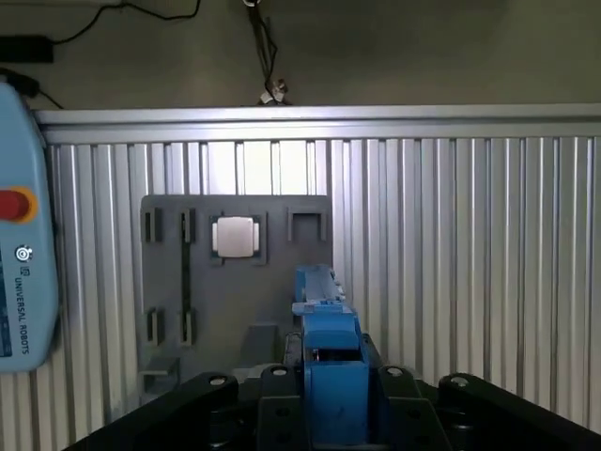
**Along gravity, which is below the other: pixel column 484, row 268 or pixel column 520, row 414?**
Pixel column 484, row 268 is lower.

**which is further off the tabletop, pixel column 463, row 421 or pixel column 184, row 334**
Pixel column 463, row 421 is higher.

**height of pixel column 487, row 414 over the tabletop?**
It's 322 mm up.

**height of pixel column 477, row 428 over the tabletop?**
It's 319 mm up.

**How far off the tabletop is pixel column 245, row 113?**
It's 0 mm up.

